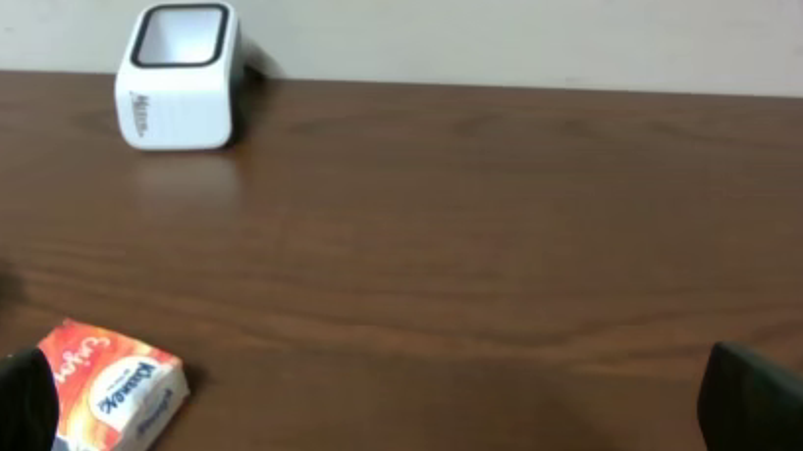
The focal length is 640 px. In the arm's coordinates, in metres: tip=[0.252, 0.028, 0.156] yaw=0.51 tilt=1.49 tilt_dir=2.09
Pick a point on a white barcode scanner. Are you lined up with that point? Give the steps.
White barcode scanner: pixel (177, 77)
Going straight down, the gripper lands: below the image
Gap right in the image ≈ -0.153 m
Gap up in the image ≈ 0.384 m
Image right, in the arm's axes = (cos(yaw), sin(yaw)) = (cos(0.51), sin(0.51)) = (0.873, 0.488)
Image up, in the arm's axes = (-sin(yaw), cos(yaw)) = (-0.488, 0.873)
Move = gap right · image right + gap up · image up = -0.153 · (0.873, 0.488) + 0.384 · (-0.488, 0.873) = (-0.321, 0.261) m
New position = tip + move = (0.252, 0.028) + (-0.321, 0.261) = (-0.069, 0.289) m
Length of the move = √((-0.321)² + 0.261²) = 0.414 m
Lined up (within 0.02 m)? 0.414 ≥ 0.02, so no
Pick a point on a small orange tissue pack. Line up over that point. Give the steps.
Small orange tissue pack: pixel (122, 385)
Going straight down, the gripper lands: below the image
Gap right in the image ≈ -0.115 m
Gap up in the image ≈ 0.127 m
Image right, in the arm's axes = (cos(yaw), sin(yaw)) = (cos(0.51), sin(0.51)) = (0.873, 0.488)
Image up, in the arm's axes = (-sin(yaw), cos(yaw)) = (-0.488, 0.873)
Move = gap right · image right + gap up · image up = -0.115 · (0.873, 0.488) + 0.127 · (-0.488, 0.873) = (-0.162, 0.055) m
New position = tip + move = (0.252, 0.028) + (-0.162, 0.055) = (0.090, 0.083) m
Length of the move = √((-0.162)² + 0.055²) = 0.171 m
Already lined up (within 0.02 m)? 0.171 ≥ 0.02, so no
